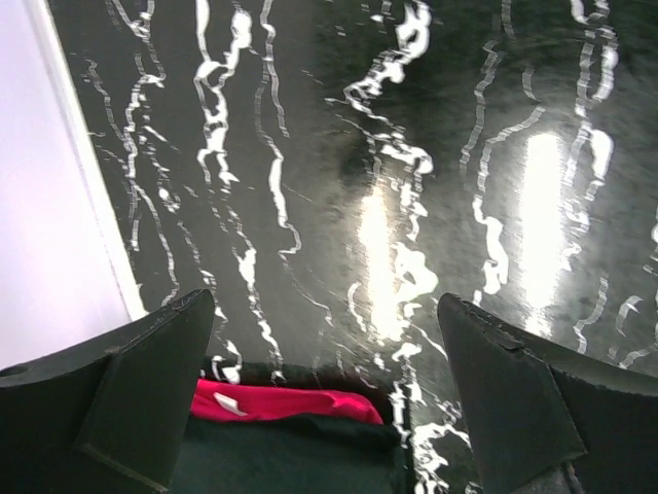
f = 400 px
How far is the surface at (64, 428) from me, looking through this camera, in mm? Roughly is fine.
68
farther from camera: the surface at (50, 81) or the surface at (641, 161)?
surface at (50, 81)
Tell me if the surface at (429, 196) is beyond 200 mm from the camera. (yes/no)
yes
